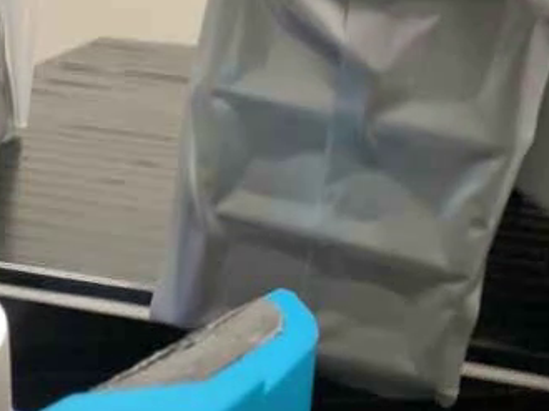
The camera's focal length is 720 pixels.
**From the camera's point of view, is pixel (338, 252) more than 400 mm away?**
nope

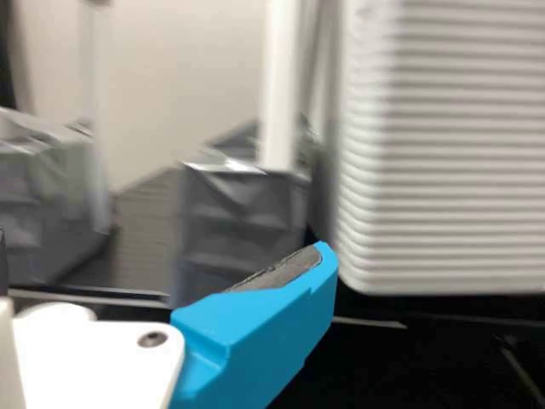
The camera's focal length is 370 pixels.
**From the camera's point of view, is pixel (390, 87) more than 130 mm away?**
yep

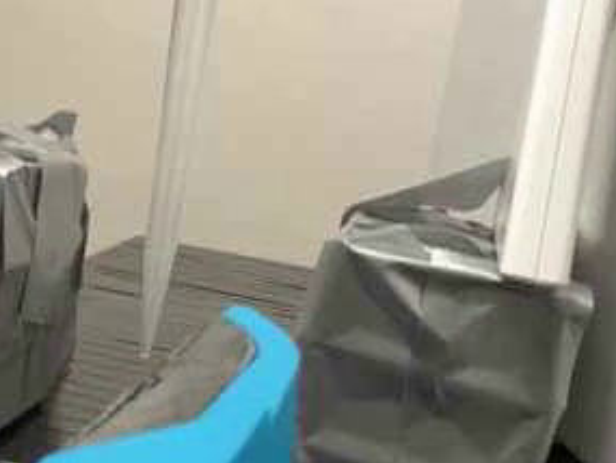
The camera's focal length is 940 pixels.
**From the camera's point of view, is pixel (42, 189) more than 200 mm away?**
yep

